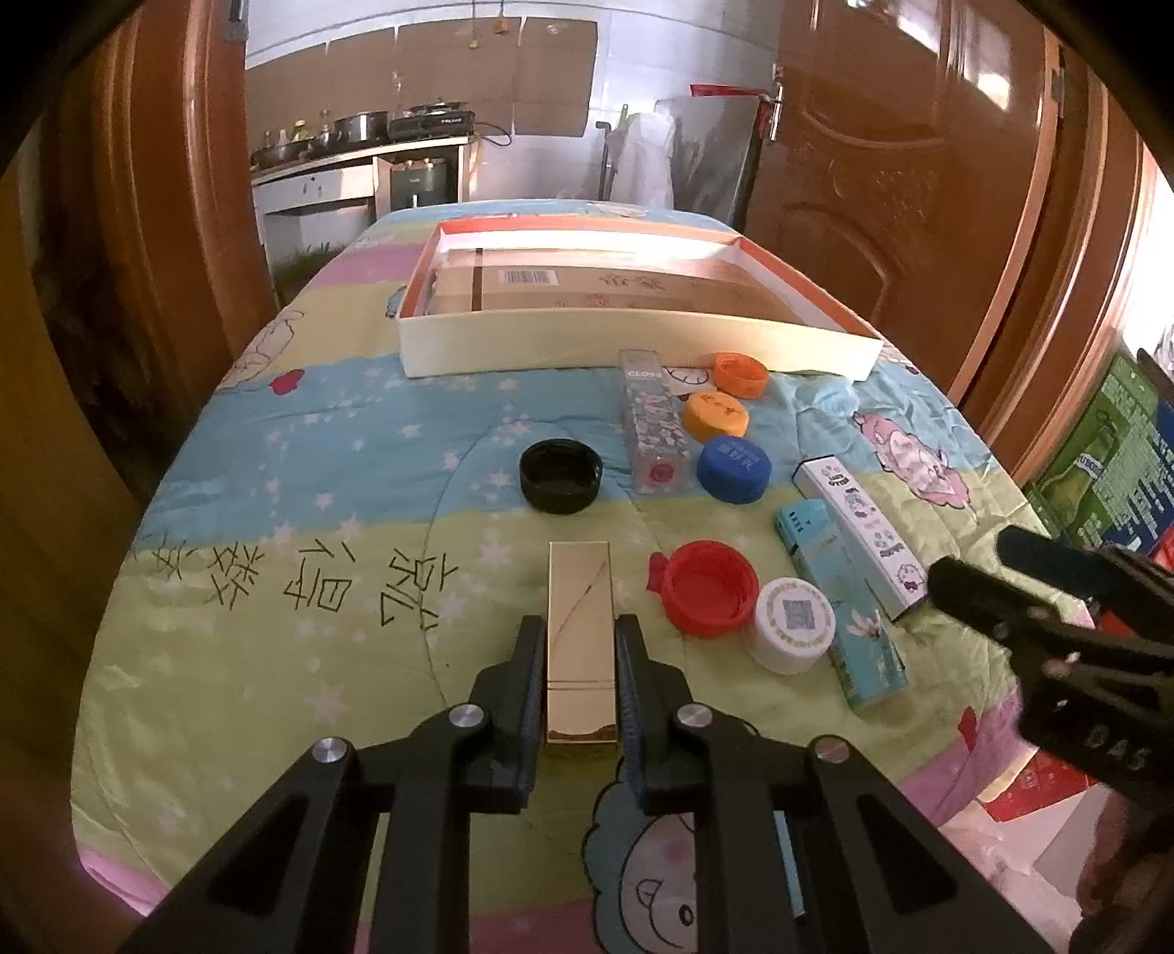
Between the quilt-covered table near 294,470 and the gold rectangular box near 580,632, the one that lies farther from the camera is the quilt-covered table.
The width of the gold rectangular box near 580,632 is 1.7 centimetres.
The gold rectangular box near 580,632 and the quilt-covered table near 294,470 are 13.7 centimetres apart.
